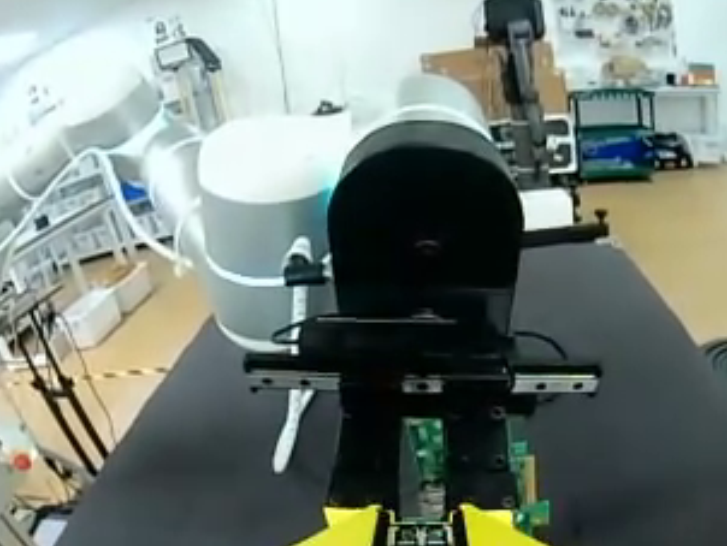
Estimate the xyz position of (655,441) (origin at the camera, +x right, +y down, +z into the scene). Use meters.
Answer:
(0.250, 0.143, 0.368)

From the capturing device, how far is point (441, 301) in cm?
19.3

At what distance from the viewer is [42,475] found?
1740mm

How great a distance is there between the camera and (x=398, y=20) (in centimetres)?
356.0

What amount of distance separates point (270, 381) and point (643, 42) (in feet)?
14.358

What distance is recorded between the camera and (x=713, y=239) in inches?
90.05

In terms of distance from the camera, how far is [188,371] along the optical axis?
670mm

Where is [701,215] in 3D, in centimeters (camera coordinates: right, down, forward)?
(205.2, -41.3, 262.2)

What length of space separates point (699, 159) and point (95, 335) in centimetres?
476.2

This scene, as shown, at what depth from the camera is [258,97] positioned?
12.872 feet

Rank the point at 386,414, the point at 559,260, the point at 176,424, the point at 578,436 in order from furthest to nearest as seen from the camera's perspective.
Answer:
1. the point at 559,260
2. the point at 176,424
3. the point at 578,436
4. the point at 386,414

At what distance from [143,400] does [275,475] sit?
200.9 cm

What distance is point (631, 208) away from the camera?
292.9 cm

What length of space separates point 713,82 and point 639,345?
4.263 meters

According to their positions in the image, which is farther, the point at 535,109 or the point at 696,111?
the point at 696,111

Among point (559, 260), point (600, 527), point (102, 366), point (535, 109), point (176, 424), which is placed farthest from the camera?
point (102, 366)

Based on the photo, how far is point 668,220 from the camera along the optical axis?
2.649m

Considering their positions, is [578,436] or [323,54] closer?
[578,436]

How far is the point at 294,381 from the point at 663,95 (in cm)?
442.4

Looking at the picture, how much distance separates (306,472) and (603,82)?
4061 mm

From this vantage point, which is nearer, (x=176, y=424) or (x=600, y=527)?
(x=600, y=527)

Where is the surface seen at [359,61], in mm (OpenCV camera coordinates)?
(-70, -1646, 3714)

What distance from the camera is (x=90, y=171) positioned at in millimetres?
4628
